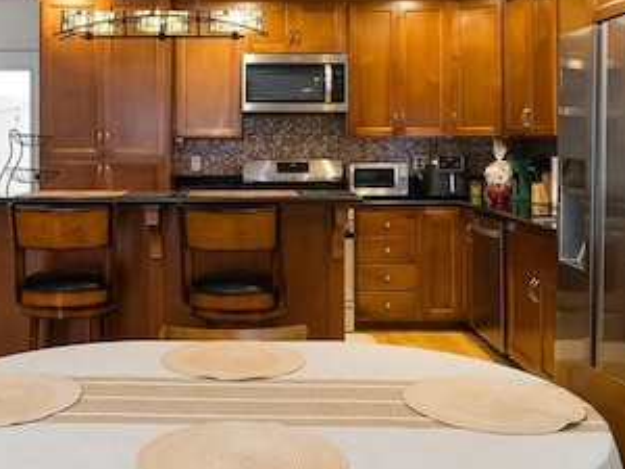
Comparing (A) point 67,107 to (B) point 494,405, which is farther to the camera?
(A) point 67,107

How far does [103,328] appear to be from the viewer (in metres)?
3.44

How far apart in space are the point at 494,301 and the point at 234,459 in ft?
13.1

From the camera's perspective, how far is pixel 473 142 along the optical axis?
6.27 metres

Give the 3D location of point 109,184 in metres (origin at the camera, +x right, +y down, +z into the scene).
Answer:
(-1.34, -0.33, 5.24)

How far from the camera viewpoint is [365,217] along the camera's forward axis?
18.6ft

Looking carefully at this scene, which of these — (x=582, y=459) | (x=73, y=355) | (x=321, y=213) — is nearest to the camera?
(x=582, y=459)

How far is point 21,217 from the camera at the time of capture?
10.1 feet

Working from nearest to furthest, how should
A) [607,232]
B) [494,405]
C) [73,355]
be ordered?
1. [494,405]
2. [73,355]
3. [607,232]

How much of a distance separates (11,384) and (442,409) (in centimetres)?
90

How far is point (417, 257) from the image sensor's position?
18.9ft

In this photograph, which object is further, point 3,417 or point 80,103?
point 80,103

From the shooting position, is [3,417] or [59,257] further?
[59,257]

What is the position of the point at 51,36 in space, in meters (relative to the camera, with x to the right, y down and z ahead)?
(-1.71, -1.30, 5.13)

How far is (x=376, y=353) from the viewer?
2150mm

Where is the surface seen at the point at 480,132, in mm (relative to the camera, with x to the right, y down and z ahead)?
(1106, -691, 5713)

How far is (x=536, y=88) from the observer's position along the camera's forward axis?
509cm

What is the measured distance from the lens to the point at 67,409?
1578 millimetres

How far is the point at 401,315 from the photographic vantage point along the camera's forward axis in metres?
5.78

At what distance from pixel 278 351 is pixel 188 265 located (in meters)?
1.19

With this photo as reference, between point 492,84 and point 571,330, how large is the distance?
2.72 meters

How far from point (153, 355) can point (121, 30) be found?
3.16m

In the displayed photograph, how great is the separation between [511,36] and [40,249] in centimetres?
358
